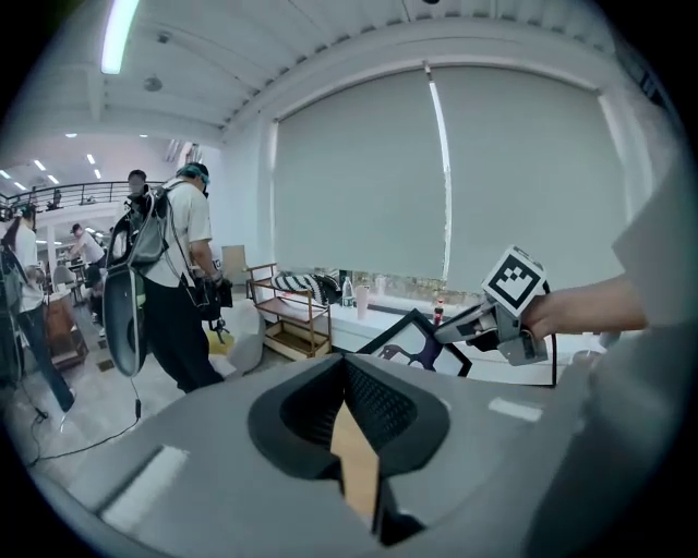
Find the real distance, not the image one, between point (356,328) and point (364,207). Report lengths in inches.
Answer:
38.7
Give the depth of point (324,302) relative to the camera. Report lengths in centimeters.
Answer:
114.5
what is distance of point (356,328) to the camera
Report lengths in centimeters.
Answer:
128.3
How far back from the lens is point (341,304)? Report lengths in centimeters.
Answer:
164.0
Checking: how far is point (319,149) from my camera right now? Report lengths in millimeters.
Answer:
1341
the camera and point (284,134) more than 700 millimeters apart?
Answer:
Yes
